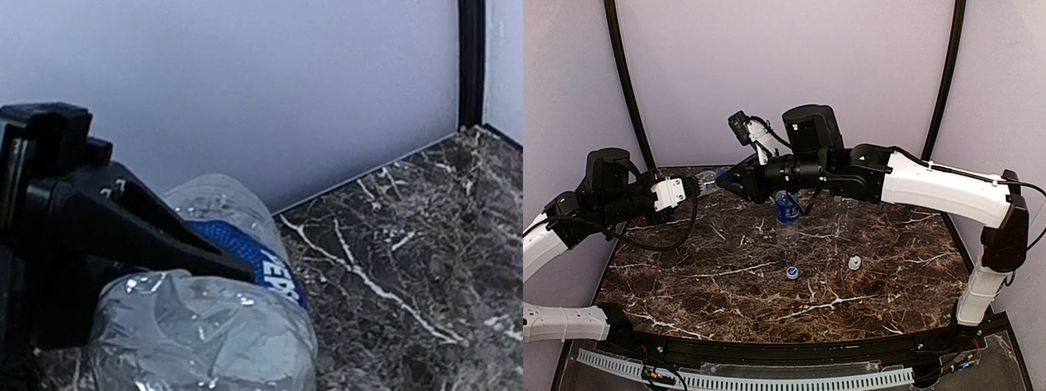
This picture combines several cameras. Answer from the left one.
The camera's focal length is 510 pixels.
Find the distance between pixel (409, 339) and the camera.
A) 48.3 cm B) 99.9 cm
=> A) 48.3 cm
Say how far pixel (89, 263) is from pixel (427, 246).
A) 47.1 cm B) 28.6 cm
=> A) 47.1 cm
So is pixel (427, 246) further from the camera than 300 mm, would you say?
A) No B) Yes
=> B) Yes
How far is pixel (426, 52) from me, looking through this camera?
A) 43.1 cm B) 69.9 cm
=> B) 69.9 cm
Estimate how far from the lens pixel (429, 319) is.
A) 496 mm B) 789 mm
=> A) 496 mm
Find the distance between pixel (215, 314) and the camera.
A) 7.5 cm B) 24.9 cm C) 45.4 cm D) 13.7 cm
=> D) 13.7 cm
